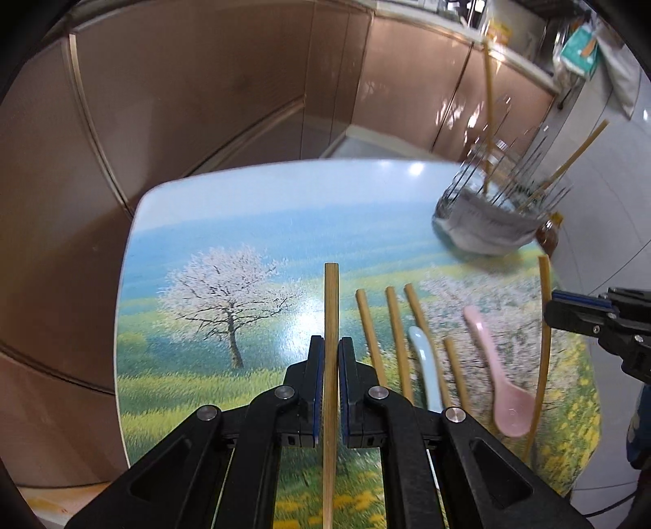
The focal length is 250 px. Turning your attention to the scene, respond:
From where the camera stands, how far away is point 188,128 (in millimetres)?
283

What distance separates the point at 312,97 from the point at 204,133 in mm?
447

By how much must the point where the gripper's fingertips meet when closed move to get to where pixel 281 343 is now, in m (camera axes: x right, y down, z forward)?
(-0.039, 0.019, 0.064)

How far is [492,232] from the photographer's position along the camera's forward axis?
0.229 metres

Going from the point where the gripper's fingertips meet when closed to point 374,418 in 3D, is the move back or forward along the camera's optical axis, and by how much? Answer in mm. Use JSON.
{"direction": "back", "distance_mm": 61}

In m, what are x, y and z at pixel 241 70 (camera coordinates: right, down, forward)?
(-0.155, -0.362, 0.305)

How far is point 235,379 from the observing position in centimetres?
17.4

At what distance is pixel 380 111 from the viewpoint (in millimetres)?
1022

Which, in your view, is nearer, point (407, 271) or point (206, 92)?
point (407, 271)

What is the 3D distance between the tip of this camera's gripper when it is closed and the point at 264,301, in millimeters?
100

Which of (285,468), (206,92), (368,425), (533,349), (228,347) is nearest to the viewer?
(368,425)

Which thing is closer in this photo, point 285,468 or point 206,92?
point 285,468

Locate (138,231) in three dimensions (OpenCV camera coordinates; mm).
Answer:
(-226, -54, 228)

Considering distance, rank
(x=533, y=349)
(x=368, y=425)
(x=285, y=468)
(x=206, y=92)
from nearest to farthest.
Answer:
1. (x=368, y=425)
2. (x=285, y=468)
3. (x=533, y=349)
4. (x=206, y=92)

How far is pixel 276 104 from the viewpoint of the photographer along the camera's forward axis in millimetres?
471

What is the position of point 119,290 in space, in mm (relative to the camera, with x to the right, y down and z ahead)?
(-217, 14, 191)

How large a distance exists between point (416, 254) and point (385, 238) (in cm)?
3.9

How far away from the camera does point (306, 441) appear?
64mm

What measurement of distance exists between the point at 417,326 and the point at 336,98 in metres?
0.925

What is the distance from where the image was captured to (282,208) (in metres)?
0.269

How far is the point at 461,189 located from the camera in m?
0.227

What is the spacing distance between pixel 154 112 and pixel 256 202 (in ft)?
0.650

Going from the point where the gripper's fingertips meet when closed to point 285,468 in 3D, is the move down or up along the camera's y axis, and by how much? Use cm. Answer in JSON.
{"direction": "down", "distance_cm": 10.7}

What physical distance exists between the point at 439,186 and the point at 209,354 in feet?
1.204

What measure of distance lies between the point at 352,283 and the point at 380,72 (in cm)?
114.4

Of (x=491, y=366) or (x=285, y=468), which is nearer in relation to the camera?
(x=285, y=468)

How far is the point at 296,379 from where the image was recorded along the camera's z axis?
8.6cm
